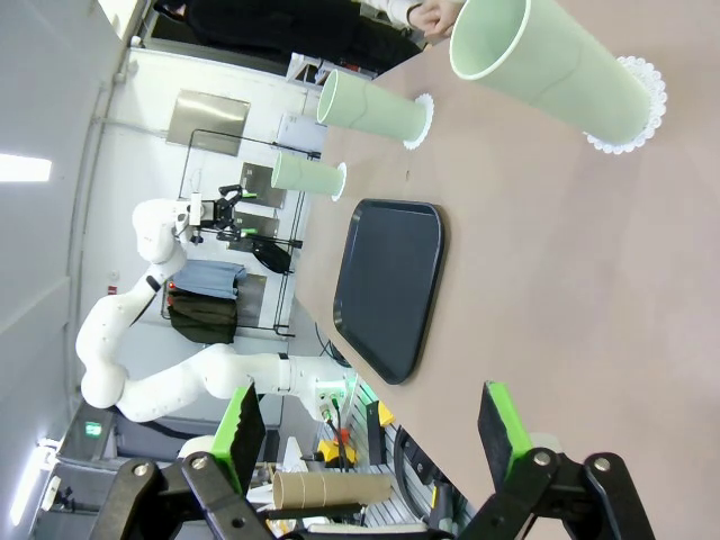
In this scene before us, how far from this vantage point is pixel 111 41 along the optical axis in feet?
9.435

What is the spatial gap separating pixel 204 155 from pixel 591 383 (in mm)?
4288

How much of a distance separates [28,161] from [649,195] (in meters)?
3.258

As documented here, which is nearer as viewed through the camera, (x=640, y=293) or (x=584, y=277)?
(x=640, y=293)

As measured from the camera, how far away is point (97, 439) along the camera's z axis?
3404 mm

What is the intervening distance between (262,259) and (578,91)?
412.9 cm

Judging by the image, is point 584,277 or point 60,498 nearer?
point 584,277

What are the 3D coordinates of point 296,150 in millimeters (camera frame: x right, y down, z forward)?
(-706, -1408, 4205)

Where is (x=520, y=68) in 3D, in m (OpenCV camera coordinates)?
(0.097, -0.130, 0.212)

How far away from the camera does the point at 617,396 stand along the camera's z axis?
26.4 centimetres

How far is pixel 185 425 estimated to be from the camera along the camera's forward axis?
430.3 centimetres

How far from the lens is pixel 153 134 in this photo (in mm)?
3695

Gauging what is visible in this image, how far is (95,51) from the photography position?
8.553 ft

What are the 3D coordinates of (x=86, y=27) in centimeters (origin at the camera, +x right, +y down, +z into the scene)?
(-221.4, -203.1, 225.3)

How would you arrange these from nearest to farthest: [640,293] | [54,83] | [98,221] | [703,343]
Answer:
[703,343], [640,293], [54,83], [98,221]

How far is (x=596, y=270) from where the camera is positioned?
11.93 inches

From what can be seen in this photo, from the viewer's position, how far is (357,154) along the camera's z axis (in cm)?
87.7

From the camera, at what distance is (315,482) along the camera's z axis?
2.469 feet

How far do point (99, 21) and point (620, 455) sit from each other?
158.60 inches

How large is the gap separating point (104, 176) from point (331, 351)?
3813 mm

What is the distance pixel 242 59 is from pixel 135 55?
3.947 feet

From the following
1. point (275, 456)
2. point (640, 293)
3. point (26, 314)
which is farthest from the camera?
point (275, 456)

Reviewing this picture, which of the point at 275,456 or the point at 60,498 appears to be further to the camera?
the point at 275,456
